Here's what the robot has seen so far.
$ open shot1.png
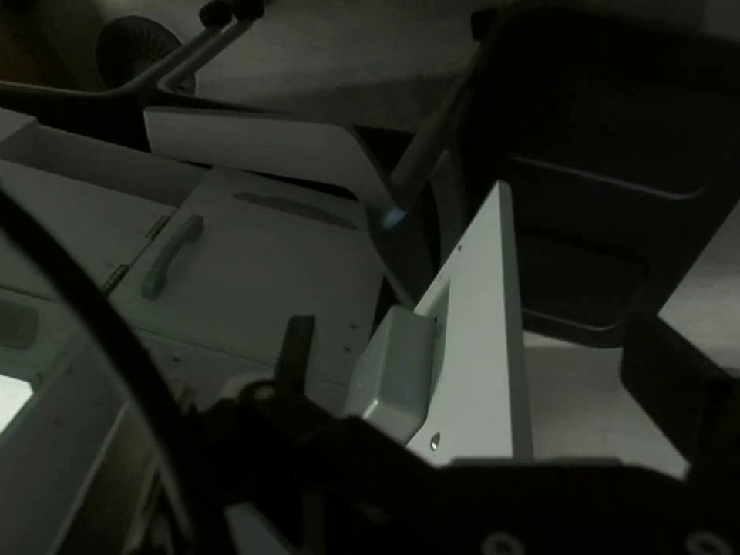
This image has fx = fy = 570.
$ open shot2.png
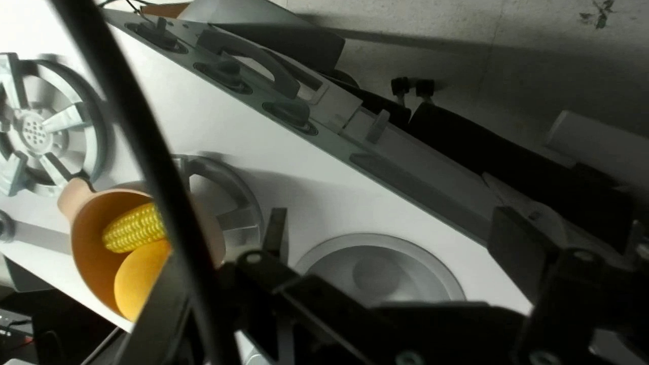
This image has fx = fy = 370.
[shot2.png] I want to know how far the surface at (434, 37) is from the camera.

about 1.071m

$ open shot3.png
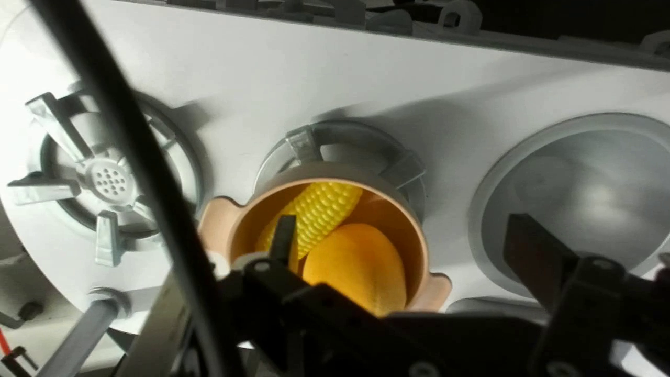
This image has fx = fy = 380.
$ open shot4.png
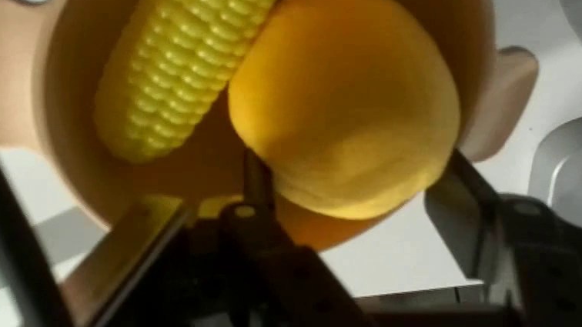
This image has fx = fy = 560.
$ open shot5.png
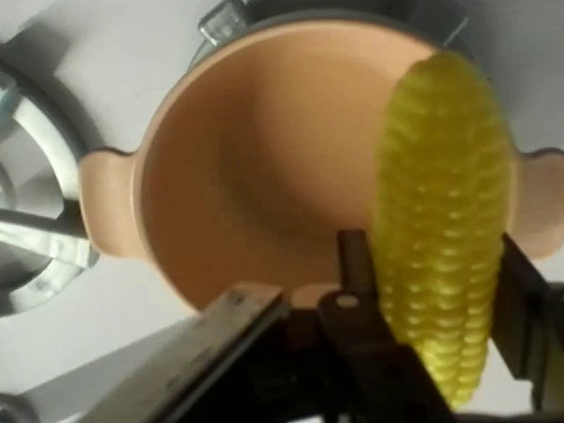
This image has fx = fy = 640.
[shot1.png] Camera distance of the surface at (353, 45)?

about 1.134m

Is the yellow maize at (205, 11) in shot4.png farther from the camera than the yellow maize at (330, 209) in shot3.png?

no

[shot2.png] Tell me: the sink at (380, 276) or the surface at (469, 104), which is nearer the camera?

the sink at (380, 276)

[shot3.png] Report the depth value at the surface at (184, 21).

about 0.243m

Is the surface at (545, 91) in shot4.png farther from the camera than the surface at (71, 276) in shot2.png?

no

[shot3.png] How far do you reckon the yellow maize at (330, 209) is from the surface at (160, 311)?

about 0.141m

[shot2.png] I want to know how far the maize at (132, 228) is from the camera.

about 0.291m

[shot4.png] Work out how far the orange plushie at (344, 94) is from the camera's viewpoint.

about 0.135m

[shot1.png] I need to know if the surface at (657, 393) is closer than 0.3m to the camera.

yes

